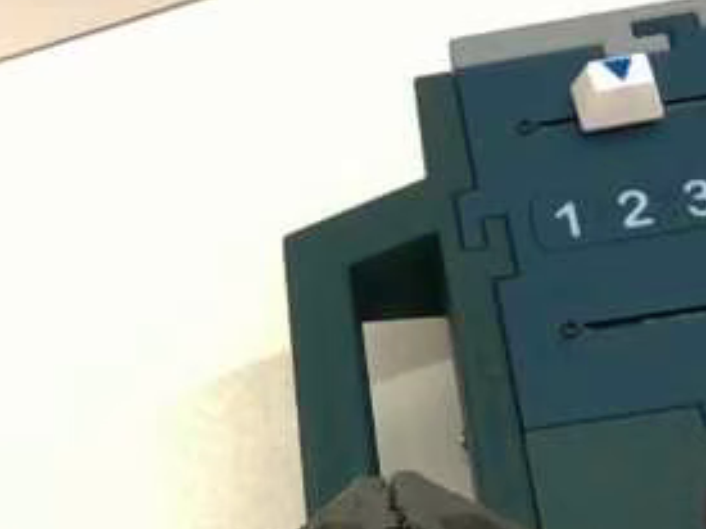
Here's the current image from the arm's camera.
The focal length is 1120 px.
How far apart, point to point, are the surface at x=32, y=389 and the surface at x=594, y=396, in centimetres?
19.3
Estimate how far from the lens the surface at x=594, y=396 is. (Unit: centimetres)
23.7
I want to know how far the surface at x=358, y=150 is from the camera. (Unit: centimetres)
38.4
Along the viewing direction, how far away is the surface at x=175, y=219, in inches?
14.9
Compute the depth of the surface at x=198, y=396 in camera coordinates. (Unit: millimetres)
343
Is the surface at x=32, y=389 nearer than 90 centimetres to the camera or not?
yes
